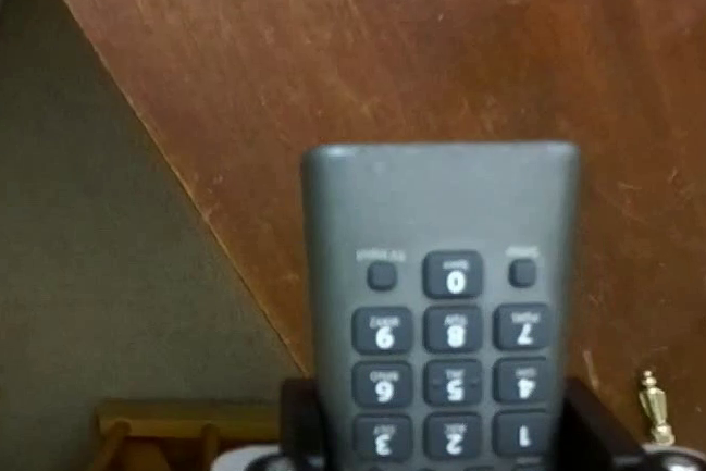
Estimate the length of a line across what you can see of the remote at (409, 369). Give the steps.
Real span ≈ 4.6 cm
Edge pixels: (316, 369), (562, 369)
Span in pixels = 562 − 316 = 246 px
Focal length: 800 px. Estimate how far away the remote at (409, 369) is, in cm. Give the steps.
Distance from the camera = focal length × real span ÷ span in pixels = 800 × 4.6 ÷ 246 = 15.0 cm
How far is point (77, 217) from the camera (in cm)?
94.4
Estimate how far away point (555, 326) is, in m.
0.15
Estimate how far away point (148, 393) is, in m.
1.04
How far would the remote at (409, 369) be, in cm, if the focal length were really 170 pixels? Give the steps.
Distance from the camera = focal length × real span ÷ span in pixels = 170 × 4.6 ÷ 246 = 3.2 cm
